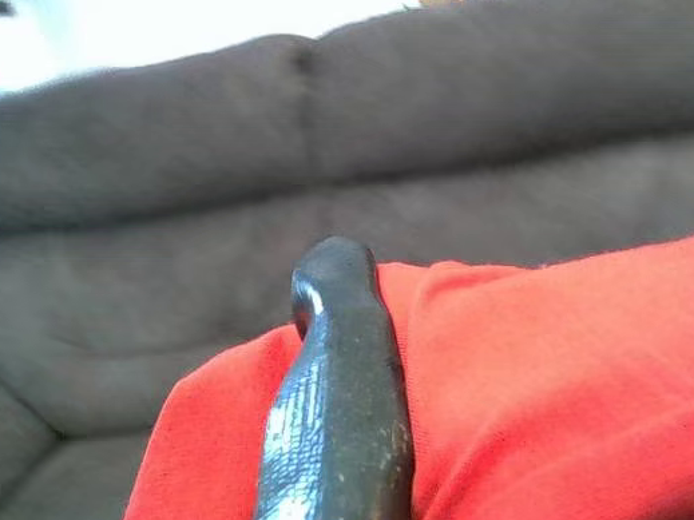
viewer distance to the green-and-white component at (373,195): not in view
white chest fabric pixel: not in this picture
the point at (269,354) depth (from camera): 90 millimeters
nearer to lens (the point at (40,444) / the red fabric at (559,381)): the red fabric at (559,381)
